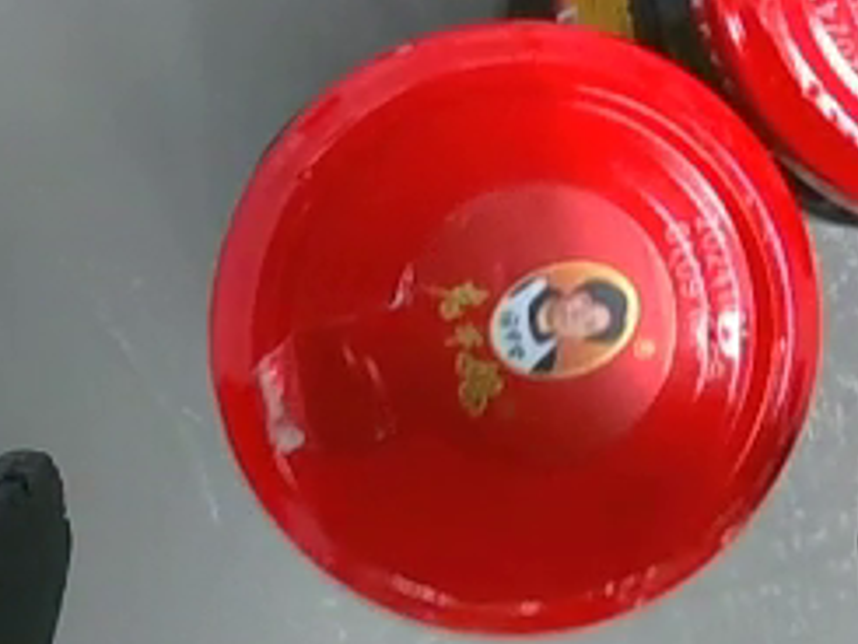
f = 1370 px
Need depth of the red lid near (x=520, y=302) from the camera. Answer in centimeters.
Roughly 14.1cm.
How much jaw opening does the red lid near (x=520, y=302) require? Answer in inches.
The red lid near (x=520, y=302): about 2.5in.
